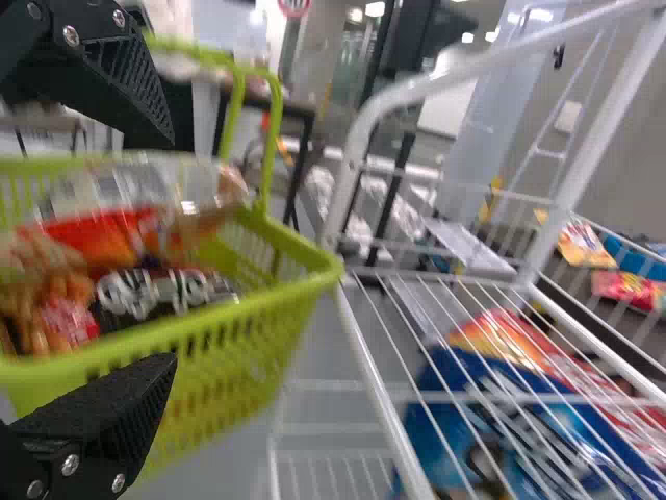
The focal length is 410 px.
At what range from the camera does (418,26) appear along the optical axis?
6.217 feet

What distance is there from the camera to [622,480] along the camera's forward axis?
0.934 ft

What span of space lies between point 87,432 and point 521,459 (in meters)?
0.328

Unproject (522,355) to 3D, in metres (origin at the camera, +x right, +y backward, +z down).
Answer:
(0.169, -0.371, 0.099)

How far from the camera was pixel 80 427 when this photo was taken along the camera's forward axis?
4.30 inches

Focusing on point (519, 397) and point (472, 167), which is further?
point (472, 167)

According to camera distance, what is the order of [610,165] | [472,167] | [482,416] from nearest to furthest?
[482,416] → [610,165] → [472,167]

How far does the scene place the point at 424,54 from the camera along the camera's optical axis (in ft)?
6.500

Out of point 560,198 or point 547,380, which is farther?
point 560,198

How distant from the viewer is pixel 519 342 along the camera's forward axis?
0.387m

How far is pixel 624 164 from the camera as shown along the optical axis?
1565mm

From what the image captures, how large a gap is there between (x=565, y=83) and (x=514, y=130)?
0.318 metres

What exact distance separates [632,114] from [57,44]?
187.1 cm

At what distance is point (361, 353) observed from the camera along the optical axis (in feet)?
0.952

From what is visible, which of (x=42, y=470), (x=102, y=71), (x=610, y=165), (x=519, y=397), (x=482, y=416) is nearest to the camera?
(x=42, y=470)

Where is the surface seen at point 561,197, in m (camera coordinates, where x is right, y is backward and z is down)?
(0.242, -0.441, -0.054)

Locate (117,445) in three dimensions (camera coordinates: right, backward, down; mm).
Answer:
(-64, -119, 58)

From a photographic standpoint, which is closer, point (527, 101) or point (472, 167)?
point (527, 101)

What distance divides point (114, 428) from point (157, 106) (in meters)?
0.111

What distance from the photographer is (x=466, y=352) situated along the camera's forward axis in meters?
0.387

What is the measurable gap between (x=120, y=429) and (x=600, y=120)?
0.473m

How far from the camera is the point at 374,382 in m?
0.270

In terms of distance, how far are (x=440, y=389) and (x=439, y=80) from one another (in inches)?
11.07
